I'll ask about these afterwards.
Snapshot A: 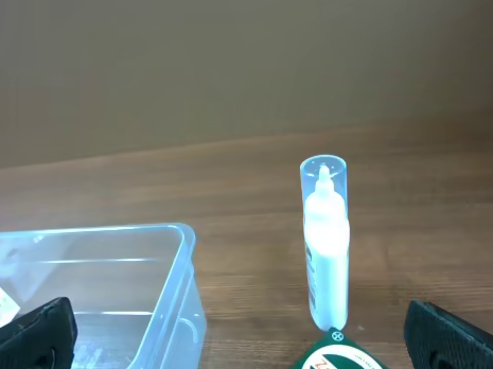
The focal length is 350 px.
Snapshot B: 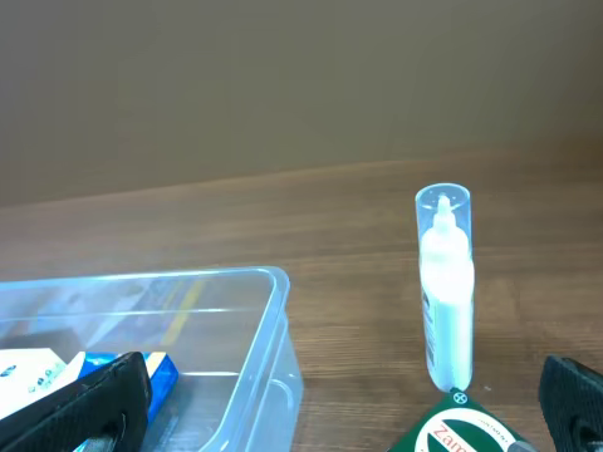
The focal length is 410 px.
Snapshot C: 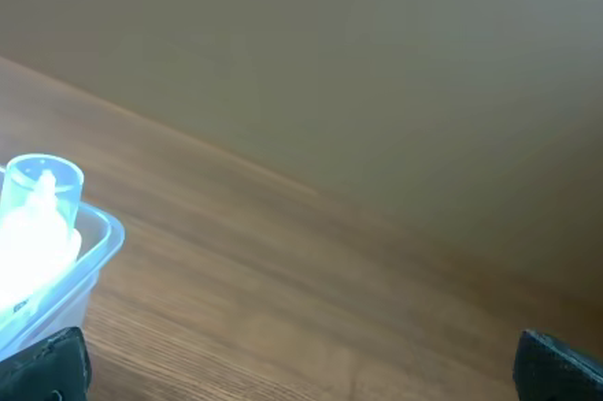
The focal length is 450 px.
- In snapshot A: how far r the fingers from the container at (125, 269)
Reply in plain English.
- Distance is 9.1 inches.
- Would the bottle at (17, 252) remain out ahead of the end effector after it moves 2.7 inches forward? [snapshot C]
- yes
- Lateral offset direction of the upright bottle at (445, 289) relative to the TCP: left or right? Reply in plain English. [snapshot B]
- Hmm, right.
